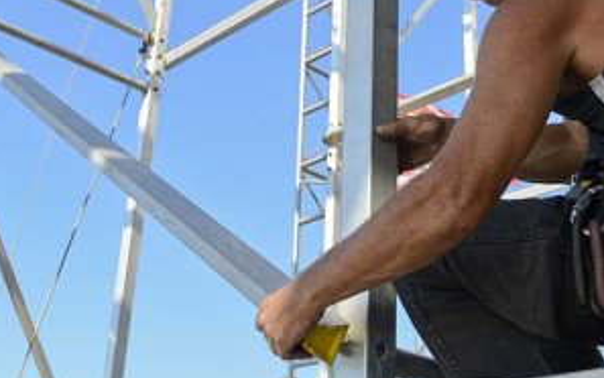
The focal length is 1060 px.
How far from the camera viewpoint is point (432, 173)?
5.76 ft

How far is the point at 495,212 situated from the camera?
7.09 ft

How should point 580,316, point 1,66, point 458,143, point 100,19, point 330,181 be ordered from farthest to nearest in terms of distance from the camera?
point 330,181 > point 100,19 > point 1,66 > point 580,316 > point 458,143

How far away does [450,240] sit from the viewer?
1.78 metres

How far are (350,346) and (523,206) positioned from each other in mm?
460

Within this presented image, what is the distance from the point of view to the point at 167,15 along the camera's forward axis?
19.9 ft

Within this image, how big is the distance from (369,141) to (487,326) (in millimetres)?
432

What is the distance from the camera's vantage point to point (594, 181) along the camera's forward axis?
2080 millimetres

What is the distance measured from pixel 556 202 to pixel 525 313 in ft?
0.77

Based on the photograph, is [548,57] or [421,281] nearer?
[548,57]

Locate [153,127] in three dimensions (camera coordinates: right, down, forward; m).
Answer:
(-0.81, -0.34, 5.81)

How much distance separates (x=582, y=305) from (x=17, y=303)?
3.66 m

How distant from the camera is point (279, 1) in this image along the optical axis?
5.68m

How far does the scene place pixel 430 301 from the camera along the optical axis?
85.2 inches

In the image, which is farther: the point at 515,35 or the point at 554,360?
the point at 554,360

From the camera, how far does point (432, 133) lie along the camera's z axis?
2.29 metres

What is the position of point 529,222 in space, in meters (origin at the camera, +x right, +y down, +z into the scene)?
(0.45, 0.06, 2.12)

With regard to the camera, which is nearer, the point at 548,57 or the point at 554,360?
the point at 548,57

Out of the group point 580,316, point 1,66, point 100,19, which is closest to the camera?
point 580,316

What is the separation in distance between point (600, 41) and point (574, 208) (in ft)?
1.14

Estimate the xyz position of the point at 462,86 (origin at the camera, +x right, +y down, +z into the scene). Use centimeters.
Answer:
(103, -66, 679)

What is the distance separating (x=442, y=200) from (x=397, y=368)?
0.51 metres

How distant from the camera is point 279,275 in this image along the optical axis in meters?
2.23
